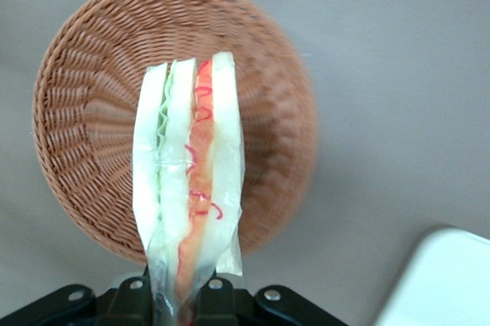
Would a ruler show the triangular white-bread sandwich at <188, 157> as wider than 10 centimeters? Write 1 for yes and 0 for no.
0

From this vantage point, how far off is the round reddish-brown wicker basket at <152, 20> (centimeters)?
about 34.9 centimeters

